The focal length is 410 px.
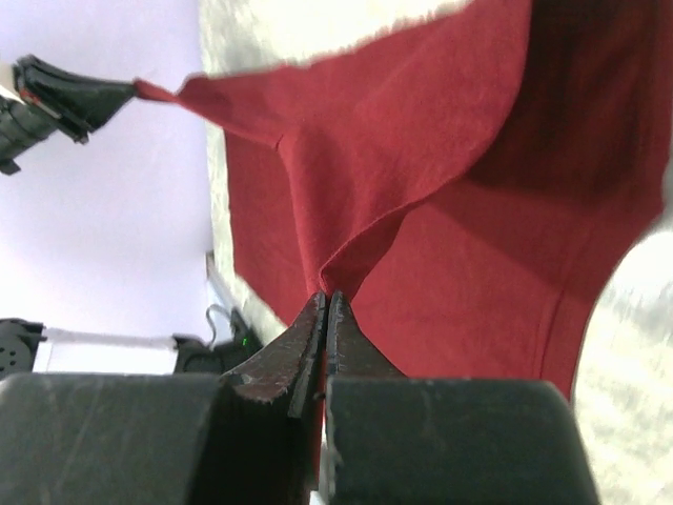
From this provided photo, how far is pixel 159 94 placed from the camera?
561 millimetres

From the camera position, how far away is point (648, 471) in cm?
21.2

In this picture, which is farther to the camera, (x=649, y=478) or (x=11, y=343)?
(x=11, y=343)

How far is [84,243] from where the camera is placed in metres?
0.812

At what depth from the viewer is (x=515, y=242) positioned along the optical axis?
0.252m

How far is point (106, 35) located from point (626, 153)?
0.779 m

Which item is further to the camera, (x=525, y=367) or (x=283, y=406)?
(x=525, y=367)

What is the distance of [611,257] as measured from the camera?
206mm

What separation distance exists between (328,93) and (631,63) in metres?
0.231

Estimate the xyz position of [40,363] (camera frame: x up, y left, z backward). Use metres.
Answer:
(-0.161, 0.434, -0.583)

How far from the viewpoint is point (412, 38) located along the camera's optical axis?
0.286 meters

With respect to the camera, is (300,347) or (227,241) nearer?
(300,347)

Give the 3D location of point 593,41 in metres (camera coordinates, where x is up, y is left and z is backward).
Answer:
(0.099, -0.118, -0.194)

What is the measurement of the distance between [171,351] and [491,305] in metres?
0.580

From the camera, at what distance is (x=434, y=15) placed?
0.271 m

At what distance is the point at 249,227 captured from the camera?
0.667 meters

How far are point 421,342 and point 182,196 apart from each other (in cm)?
69.0
